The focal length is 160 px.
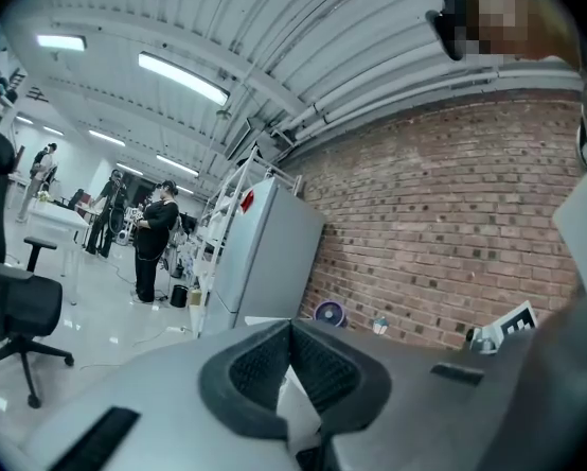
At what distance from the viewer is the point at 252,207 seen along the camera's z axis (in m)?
1.013

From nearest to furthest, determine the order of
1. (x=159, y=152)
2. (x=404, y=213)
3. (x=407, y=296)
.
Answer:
(x=407, y=296)
(x=404, y=213)
(x=159, y=152)

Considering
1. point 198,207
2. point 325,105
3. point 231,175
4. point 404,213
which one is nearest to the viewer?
point 404,213

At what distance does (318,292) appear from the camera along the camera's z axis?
1.137 m

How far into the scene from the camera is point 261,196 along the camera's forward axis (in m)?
0.968

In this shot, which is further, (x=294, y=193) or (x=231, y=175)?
(x=231, y=175)

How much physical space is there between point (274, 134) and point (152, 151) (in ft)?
12.152

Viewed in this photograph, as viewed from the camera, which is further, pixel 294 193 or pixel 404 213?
pixel 294 193

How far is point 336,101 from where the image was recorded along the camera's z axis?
4.529ft

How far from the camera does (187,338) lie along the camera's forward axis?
1.172 meters

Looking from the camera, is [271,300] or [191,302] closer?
[271,300]

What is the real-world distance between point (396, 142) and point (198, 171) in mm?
4475

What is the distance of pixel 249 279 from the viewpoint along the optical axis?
872 millimetres

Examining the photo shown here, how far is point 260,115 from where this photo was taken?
197.1 centimetres

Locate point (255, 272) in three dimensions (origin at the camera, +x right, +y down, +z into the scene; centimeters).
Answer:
(-21.8, 21.2, 89.5)

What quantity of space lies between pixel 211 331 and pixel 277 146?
2.285m

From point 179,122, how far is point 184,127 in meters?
0.150

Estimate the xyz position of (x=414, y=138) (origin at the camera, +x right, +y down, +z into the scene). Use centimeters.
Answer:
(87.1, -70.6, 90.1)

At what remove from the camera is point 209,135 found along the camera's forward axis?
2.593m

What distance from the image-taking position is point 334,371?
0.058 meters

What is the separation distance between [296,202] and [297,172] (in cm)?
109.3

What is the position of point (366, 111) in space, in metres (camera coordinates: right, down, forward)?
(0.636, -1.085, 1.147)

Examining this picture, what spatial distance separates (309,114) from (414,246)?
1.490m
